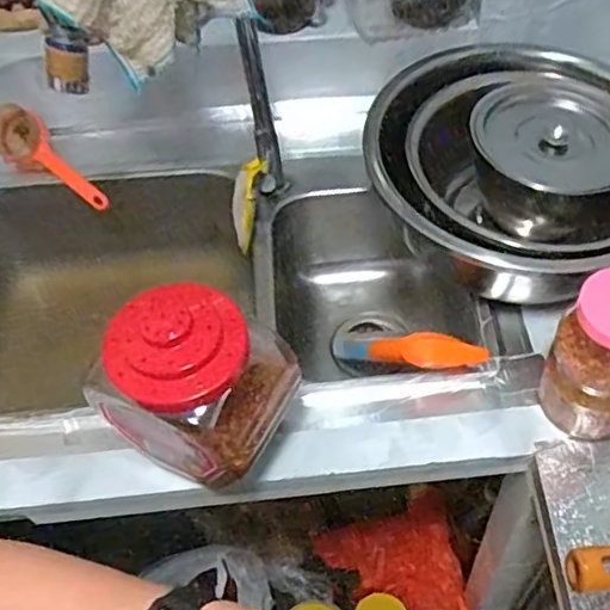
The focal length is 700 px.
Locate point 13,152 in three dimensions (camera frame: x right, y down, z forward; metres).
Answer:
(-0.390, -0.198, 1.054)

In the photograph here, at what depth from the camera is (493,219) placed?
36.93 inches

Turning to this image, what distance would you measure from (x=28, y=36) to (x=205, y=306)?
60.1 centimetres

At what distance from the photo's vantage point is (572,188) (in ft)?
2.621

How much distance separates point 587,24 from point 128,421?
0.778 metres

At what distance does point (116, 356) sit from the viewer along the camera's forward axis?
0.601 m

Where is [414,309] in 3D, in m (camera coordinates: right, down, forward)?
(0.163, 0.010, 1.023)

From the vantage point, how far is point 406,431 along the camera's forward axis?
0.745 metres

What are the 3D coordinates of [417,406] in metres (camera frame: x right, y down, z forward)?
(0.125, 0.114, 0.761)

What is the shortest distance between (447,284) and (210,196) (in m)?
0.358

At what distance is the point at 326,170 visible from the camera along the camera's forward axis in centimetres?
100.5

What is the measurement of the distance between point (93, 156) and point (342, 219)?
1.265 feet

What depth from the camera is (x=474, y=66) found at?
92.2cm

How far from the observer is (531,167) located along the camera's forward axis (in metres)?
0.817

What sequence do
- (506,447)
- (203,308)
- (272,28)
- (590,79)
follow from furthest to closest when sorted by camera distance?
(272,28) > (590,79) > (506,447) > (203,308)

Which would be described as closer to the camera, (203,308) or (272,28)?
(203,308)

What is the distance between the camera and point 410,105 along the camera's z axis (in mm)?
901

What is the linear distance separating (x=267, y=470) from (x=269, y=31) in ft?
1.941

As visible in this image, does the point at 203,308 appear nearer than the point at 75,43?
Yes

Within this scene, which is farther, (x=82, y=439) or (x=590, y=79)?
(x=590, y=79)

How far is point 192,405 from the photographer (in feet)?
1.949

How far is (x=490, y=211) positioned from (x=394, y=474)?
403mm

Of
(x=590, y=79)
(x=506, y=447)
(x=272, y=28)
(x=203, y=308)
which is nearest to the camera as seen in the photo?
(x=203, y=308)
